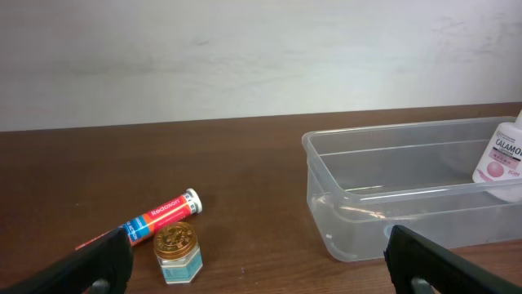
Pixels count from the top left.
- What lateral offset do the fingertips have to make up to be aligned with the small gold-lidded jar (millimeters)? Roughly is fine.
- 78 millimeters to the left.
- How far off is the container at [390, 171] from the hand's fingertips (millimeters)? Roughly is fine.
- 334 millimeters.
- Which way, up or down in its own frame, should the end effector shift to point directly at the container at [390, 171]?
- Down.
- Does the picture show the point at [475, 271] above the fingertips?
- No.
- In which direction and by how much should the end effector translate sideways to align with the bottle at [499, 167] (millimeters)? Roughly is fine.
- 309 millimeters to the right.
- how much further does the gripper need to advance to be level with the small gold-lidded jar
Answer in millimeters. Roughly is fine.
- 107 millimeters.
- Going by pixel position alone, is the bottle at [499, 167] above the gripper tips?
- Yes.
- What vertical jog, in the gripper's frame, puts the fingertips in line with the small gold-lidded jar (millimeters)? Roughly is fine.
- 117 millimeters down.
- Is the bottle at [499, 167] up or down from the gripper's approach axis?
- Down.
